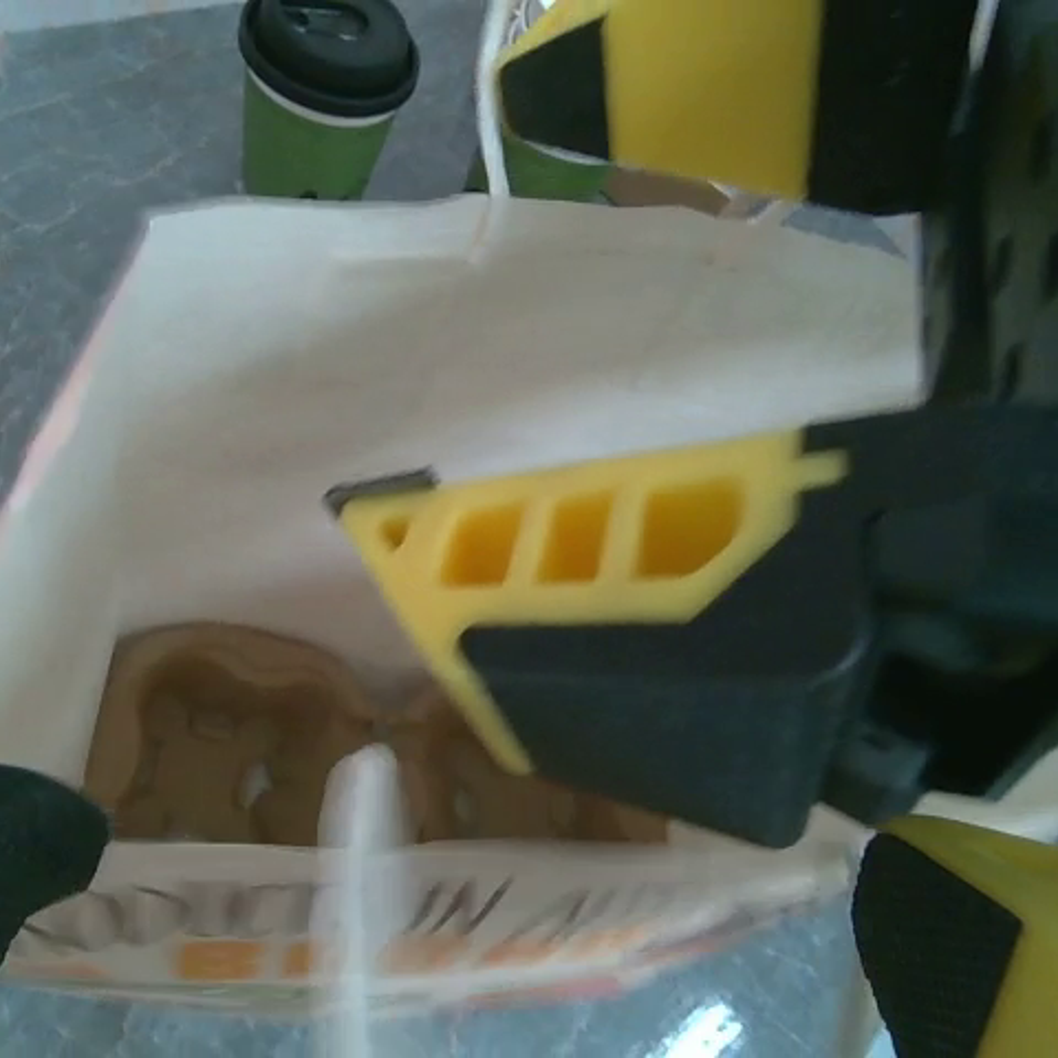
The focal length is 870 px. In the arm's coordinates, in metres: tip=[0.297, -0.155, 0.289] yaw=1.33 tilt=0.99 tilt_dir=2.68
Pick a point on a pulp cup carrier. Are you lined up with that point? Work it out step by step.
Pulp cup carrier: at (245, 728)
Where the gripper would land if it went straight down: (203, 962)
Gap right in the image ≈ 0.003 m
Gap up in the image ≈ 0.080 m
Image right, in the arm's axes = (cos(yaw), sin(yaw)) = (cos(1.33), sin(1.33)) = (0.238, 0.971)
Image up, in the arm's axes = (-sin(yaw), cos(yaw)) = (-0.971, 0.238)
Move = gap right × image right + gap up × image up = 0.003 × (0.238, 0.971) + 0.080 × (-0.971, 0.238) = (-0.077, 0.022) m
New position = tip + move = (0.297, -0.155) + (-0.077, 0.022) = (0.220, -0.133) m
Distance to move = √((-0.077)² + 0.022²) = 0.080 m
Lined up (within 0.02 m)? 0.080 ≥ 0.02, so no
